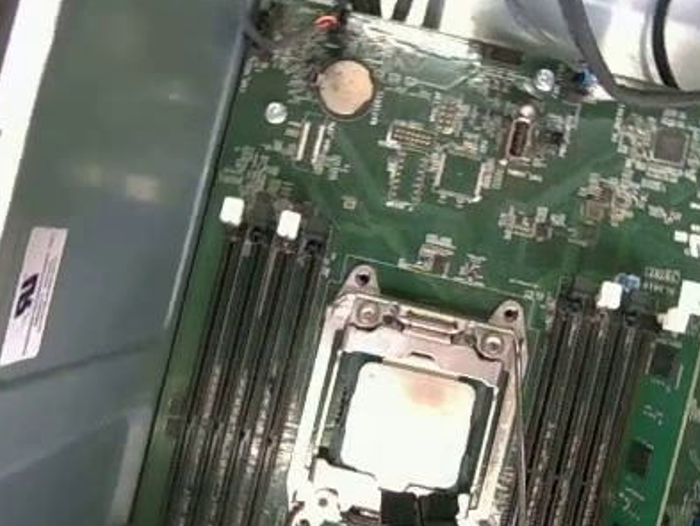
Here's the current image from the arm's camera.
Operator: What's the depth to point <499, 221>? Tell me briefly.
Robot: The estimated depth of point <499, 221> from the camera is 0.26m.
Operator: What's the depth to point <269, 393>? Tell me briefly.
Robot: The estimated depth of point <269, 393> from the camera is 0.26m.
Operator: What's the depth to point <661, 136>? Tell me briefly.
Robot: The estimated depth of point <661, 136> from the camera is 0.26m.
Operator: What's the depth to point <492, 202>? Tell me briefly.
Robot: The estimated depth of point <492, 202> from the camera is 0.26m.
Operator: What's the depth to point <665, 164>? Tell me briefly.
Robot: The estimated depth of point <665, 164> from the camera is 0.26m.
Operator: What's the depth to point <27, 148>? Tell me briefly.
Robot: The estimated depth of point <27, 148> from the camera is 0.12m.
Operator: Determine whether point <166, 384> is located at a distance greater than 0.2m from the camera.
Robot: yes
Operator: In three-dimensional space, how far apart are point <269, 393> and point <166, 384>? Tell me briefly.
Robot: The vector from point <269, 393> to point <166, 384> has a length of 0.04m.
